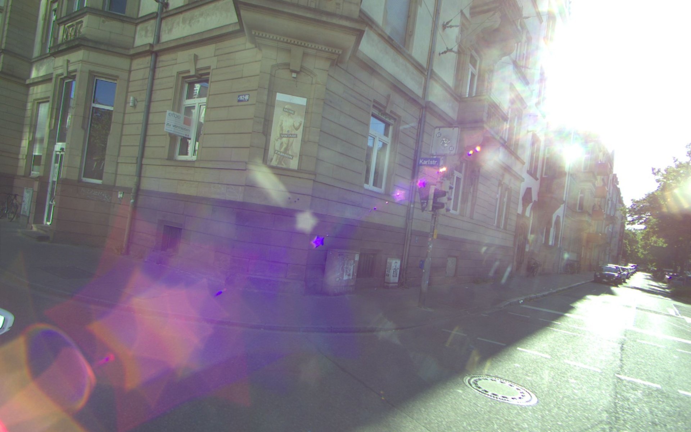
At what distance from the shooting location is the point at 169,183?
901 centimetres

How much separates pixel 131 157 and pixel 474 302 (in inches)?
397

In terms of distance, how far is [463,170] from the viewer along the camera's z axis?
13.9 m

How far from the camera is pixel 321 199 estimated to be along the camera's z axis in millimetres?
7931

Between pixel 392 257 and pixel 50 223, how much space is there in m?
10.0

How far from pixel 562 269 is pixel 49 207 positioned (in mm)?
35568

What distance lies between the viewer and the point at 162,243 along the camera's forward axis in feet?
29.7

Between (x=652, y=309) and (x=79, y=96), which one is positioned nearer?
(x=79, y=96)

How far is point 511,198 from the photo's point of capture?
18.9 metres

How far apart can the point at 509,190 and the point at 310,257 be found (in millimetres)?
14944

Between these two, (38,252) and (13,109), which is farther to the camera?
(13,109)

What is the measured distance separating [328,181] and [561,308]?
8081 millimetres

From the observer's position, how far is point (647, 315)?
39.0 ft

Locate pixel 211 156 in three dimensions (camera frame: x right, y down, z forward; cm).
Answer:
(-310, -154, 816)

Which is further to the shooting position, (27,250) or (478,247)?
(478,247)

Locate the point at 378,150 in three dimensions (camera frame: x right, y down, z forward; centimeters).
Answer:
(86, -199, 979)

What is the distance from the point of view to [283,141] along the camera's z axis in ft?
24.9

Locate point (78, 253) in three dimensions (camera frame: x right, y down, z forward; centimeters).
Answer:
(-595, 59, 786)

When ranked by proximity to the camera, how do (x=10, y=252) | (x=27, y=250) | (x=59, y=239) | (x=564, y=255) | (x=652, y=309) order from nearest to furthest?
(x=10, y=252)
(x=27, y=250)
(x=59, y=239)
(x=652, y=309)
(x=564, y=255)

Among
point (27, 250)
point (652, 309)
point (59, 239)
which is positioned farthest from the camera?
point (652, 309)

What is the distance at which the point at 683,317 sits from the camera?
1270 cm

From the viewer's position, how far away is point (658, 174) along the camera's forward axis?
41.8 m

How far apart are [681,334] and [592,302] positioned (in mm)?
4164
